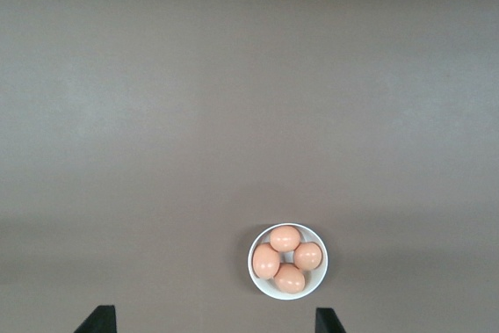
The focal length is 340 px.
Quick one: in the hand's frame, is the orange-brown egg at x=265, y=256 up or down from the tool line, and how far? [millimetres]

Down: 76 millimetres.

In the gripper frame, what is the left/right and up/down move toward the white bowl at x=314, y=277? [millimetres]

Right: 126 millimetres, down: 112 millimetres.

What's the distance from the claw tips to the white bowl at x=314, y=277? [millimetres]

Approximately 383 millimetres.

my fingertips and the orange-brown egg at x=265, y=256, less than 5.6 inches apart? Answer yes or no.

no

